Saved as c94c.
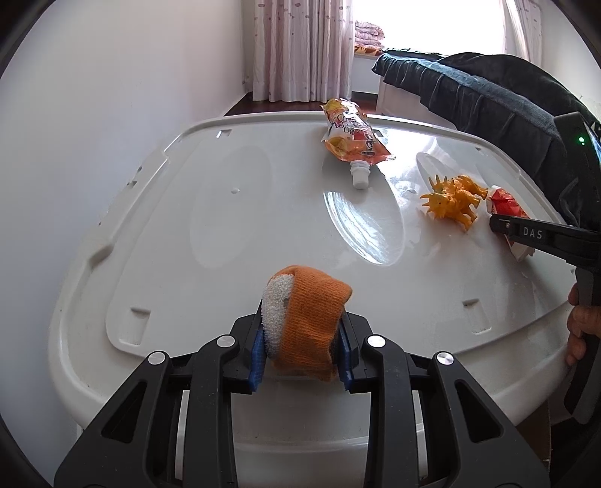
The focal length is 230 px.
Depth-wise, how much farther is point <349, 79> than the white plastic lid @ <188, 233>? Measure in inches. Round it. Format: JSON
{"answer_in": 53}
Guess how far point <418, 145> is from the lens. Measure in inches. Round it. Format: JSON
{"answer_in": 12}
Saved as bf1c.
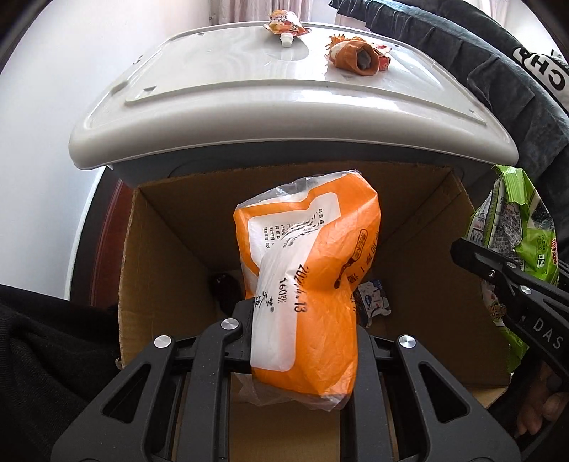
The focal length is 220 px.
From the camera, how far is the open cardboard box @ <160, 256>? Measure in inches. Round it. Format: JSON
{"answer_in": 8}
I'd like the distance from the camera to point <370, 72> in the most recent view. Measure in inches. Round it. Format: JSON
{"answer_in": 8}
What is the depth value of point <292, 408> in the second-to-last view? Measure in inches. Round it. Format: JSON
{"answer_in": 4}
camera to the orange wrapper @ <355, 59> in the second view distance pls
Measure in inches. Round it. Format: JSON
{"answer_in": 7}
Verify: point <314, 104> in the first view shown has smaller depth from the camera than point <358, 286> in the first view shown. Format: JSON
{"answer": false}
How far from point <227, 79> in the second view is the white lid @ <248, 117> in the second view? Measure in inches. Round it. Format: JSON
{"answer_in": 3}
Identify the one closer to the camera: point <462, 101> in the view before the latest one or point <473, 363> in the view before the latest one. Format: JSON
{"answer": "point <473, 363> in the view before the latest one"}
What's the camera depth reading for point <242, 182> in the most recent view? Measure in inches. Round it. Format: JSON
{"answer_in": 8}
